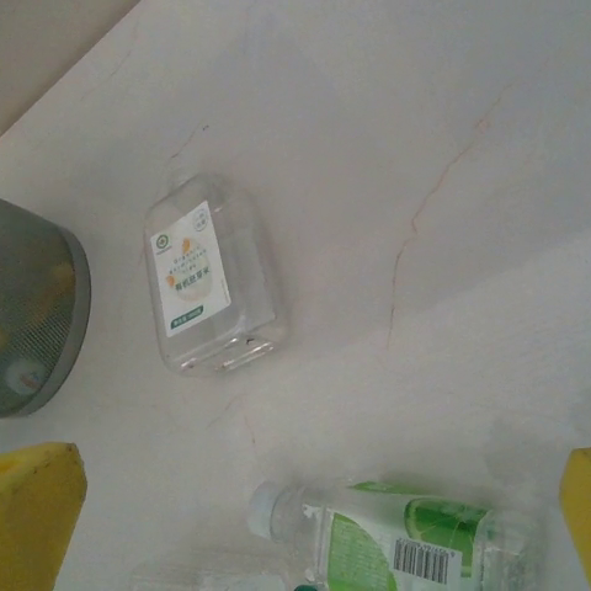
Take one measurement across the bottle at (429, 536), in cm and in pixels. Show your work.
Real size ≈ 15.3 cm
Endpoints: (264, 536), (537, 536)
Apparent size = 537 - 264 = 273 px
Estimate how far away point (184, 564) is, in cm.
35.6
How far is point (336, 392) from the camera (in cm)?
32.9
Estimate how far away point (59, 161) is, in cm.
56.0
